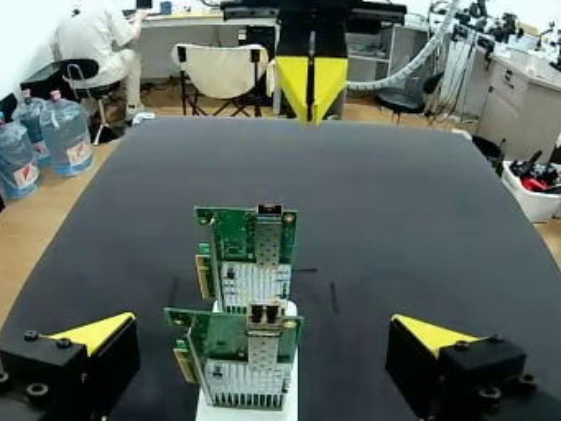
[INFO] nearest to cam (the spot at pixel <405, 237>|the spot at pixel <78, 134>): spot at pixel <405, 237>
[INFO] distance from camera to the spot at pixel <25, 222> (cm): 140
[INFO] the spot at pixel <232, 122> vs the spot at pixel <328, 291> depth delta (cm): 29
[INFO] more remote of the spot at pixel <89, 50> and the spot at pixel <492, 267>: spot at pixel <89, 50>
